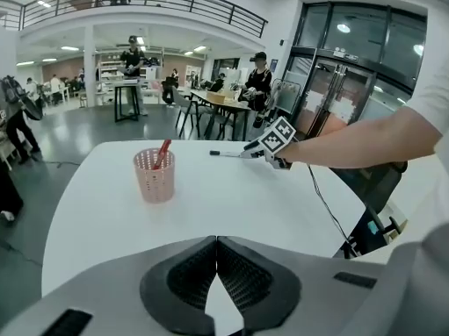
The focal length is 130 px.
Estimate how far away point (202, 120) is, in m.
3.012
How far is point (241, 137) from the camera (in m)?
2.122
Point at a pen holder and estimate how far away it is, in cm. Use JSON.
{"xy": [156, 183], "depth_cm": 26.6}
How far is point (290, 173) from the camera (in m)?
0.548
